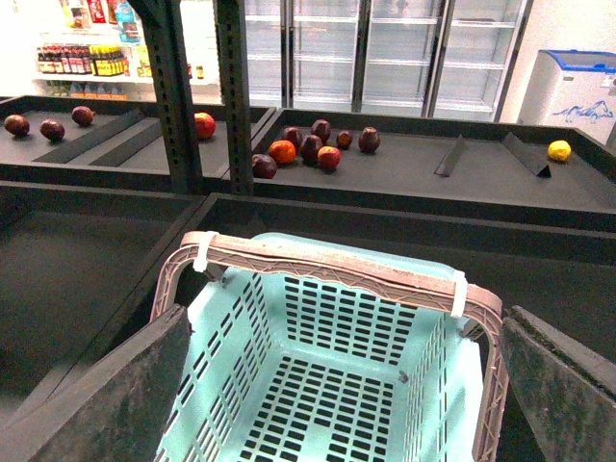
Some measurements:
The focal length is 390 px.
The handle at column 337, row 265 is at a depth of 30 centimeters.
The depth of the spot at column 147, row 40 is 76 centimeters.
The distance separating the handle at column 337, row 265 and the spot at column 235, row 411 is roughly 30 centimeters.
The depth of the spot at column 496, row 434 is 27 centimeters.
